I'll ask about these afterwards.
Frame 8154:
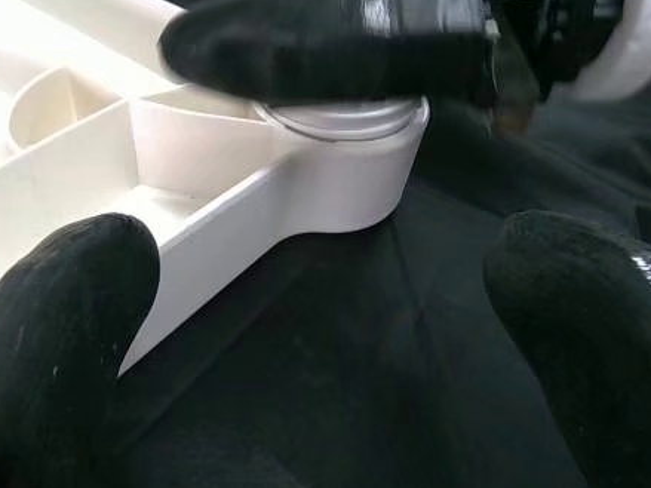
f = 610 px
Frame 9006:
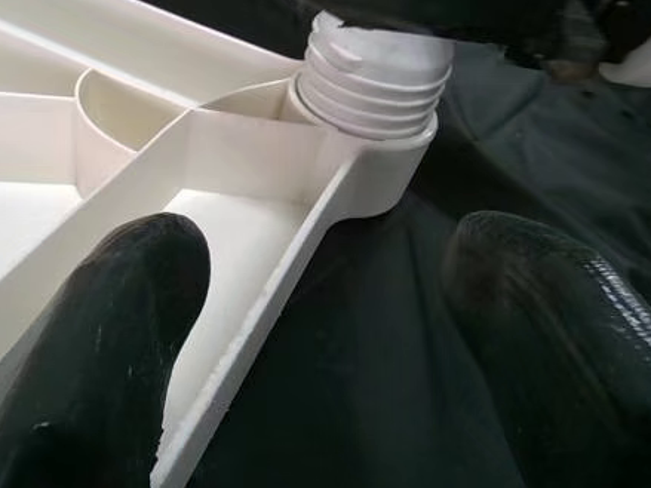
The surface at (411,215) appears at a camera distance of 25 centimetres.
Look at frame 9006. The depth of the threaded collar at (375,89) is 18 centimetres.
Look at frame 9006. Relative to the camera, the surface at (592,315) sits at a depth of 7 centimetres.
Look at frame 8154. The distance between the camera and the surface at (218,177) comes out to 18 centimetres.
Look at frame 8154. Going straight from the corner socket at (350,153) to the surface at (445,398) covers 7 centimetres.
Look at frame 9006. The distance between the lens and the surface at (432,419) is 18 centimetres.
